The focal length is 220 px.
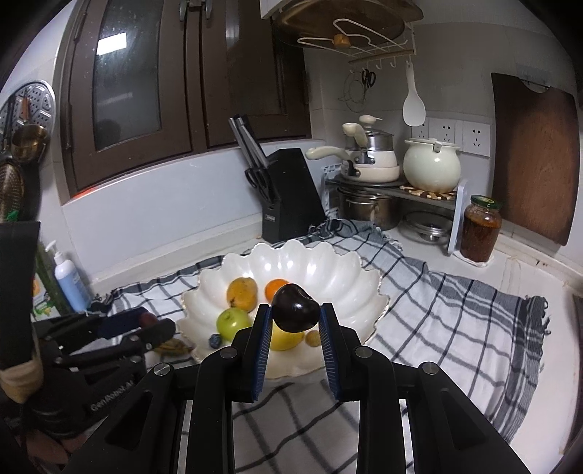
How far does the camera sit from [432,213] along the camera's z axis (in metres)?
0.570

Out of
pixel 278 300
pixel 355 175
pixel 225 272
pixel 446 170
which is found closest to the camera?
pixel 278 300

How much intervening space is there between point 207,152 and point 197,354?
19.65 inches

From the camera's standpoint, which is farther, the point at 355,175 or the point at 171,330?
the point at 355,175

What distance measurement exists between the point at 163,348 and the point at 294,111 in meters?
0.728

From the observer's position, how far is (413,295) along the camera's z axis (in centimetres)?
34.5

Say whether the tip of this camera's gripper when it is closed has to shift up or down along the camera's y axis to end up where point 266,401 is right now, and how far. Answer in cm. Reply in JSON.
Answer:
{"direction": "down", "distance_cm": 13.6}

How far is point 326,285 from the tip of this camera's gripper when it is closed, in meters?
0.256

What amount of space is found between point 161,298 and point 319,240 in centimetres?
39.2

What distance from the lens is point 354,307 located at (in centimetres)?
31.6

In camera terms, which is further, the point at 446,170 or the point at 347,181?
the point at 347,181

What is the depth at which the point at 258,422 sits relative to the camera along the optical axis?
190 mm

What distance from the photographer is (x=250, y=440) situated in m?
0.170

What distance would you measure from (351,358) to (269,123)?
0.692 metres

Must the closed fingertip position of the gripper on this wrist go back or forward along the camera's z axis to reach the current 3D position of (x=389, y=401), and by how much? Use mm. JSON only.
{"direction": "back", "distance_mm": 80}

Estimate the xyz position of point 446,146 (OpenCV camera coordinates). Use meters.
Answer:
(0.354, -0.245, 0.394)

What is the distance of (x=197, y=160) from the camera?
47.0cm

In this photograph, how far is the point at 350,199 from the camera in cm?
58.8

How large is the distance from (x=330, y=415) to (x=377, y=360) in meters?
0.188

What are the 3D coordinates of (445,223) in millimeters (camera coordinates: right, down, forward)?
(409, -74, 509)

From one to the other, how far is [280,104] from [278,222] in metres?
0.402

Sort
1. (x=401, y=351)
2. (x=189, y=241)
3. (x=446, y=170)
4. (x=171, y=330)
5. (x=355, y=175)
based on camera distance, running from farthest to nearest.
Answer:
(x=355, y=175) → (x=189, y=241) → (x=446, y=170) → (x=401, y=351) → (x=171, y=330)

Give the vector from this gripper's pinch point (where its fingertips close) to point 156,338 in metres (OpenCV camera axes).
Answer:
(-0.105, 0.029, 0.007)

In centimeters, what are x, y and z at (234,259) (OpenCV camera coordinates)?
(-10.8, 1.6, 39.4)

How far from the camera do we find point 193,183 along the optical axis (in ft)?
1.593

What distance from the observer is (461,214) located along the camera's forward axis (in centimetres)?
38.7

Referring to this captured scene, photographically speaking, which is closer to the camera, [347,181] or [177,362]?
[177,362]
